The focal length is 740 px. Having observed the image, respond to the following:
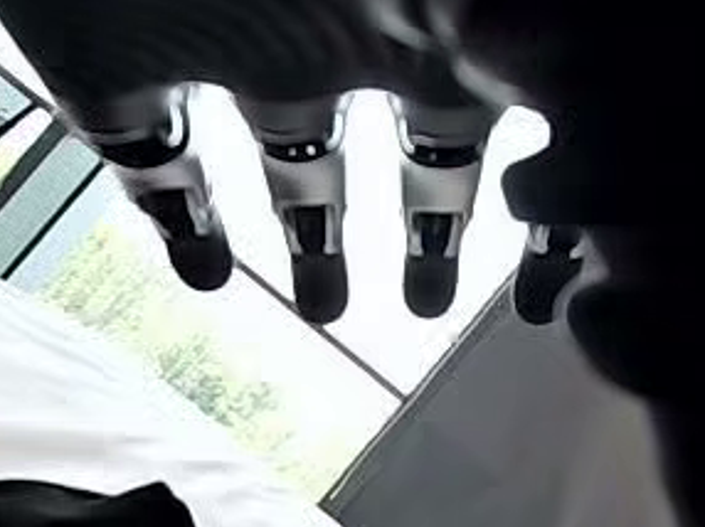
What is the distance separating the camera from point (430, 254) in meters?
0.190

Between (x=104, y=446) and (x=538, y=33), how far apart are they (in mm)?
573

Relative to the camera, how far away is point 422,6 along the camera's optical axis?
72 millimetres

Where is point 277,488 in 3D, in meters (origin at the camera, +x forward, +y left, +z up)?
(0.905, 0.096, -0.284)

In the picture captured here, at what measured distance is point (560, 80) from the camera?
62 mm

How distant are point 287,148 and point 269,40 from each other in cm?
5.7

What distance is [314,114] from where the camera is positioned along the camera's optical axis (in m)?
0.138

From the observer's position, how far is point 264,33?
0.094 m

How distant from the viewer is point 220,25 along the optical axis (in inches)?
3.70

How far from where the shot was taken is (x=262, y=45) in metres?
0.096

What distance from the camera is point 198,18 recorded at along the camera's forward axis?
94 millimetres

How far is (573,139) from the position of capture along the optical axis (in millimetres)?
63

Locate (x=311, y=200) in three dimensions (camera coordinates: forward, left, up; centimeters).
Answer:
(17.0, 0.9, 1.3)

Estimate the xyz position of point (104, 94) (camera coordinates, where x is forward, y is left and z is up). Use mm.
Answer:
(110, 34, 22)
